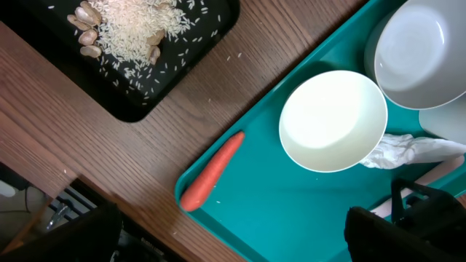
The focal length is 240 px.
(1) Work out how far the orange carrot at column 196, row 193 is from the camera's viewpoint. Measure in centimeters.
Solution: about 31.5 cm
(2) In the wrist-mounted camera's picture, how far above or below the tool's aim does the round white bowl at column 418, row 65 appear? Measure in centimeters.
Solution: up: 2.0 cm
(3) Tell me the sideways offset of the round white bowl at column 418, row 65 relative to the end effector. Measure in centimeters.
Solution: right: 22.1 cm
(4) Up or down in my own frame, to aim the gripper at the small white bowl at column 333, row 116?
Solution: down
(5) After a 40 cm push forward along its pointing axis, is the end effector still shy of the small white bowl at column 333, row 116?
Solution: no
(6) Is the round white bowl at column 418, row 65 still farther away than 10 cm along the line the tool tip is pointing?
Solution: yes
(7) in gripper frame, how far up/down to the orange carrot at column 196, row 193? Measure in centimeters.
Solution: down: 14.1 cm
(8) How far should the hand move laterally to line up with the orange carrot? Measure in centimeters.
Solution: left: 4.9 cm
